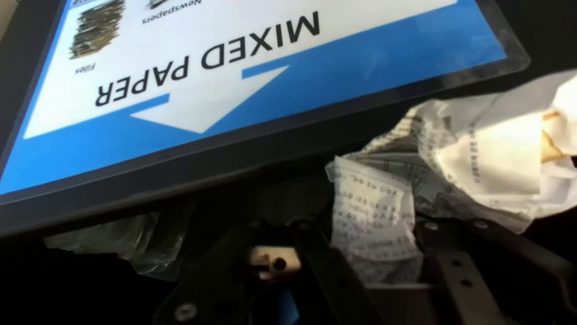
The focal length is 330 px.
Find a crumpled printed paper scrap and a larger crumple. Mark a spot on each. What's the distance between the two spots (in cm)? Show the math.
Crumpled printed paper scrap: at (376, 212), depth: about 11.8 cm
Larger crumple: at (491, 163), depth: about 10.7 cm
Offset across the image: about 3.8 cm
Depth offset = 11.8 - 10.7 = 1.1 cm
Straight-line distance = sqrt(offset across the image^2 + depth offset^2) = sqrt(3.8^2 + 1.1^2) = 4.0 cm
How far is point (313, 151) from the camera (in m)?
0.146
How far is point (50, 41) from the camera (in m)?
0.263
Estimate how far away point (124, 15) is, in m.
0.245
